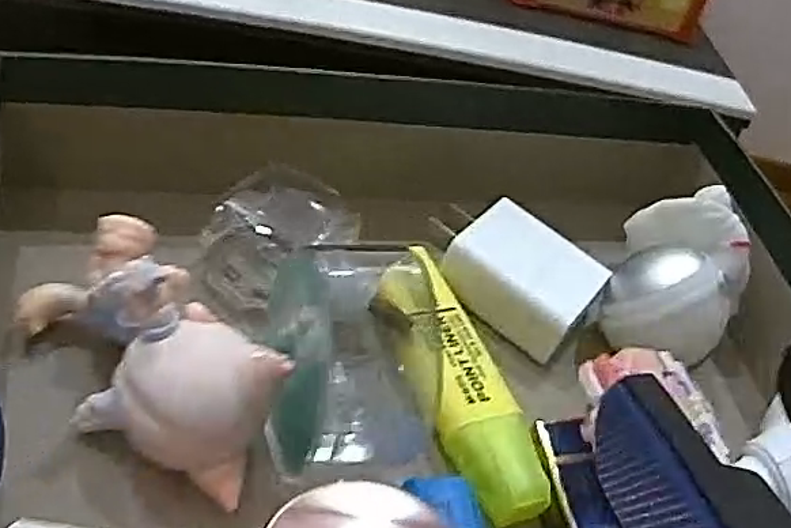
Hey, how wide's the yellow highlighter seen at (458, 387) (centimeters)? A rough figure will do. around 3 centimeters
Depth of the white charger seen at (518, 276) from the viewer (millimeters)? around 265 millimeters
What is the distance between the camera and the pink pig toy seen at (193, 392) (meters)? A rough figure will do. around 0.19 meters
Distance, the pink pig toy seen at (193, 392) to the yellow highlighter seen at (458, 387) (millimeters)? around 85 millimeters
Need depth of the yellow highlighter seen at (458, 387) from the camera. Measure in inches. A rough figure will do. around 9 inches
